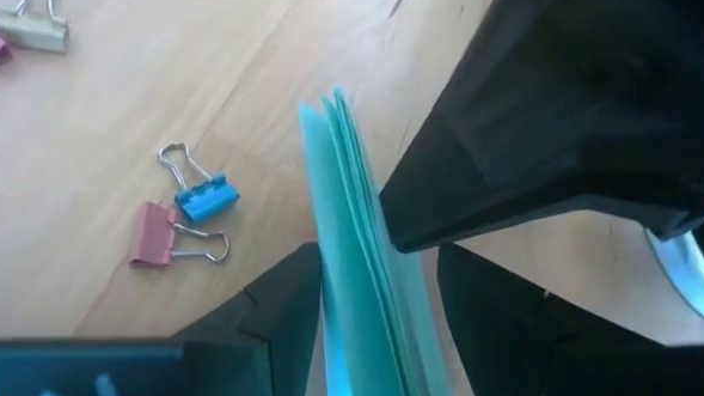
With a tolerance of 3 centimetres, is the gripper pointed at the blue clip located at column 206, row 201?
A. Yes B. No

B

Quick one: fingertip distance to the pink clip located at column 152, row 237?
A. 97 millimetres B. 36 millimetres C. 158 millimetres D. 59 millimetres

D

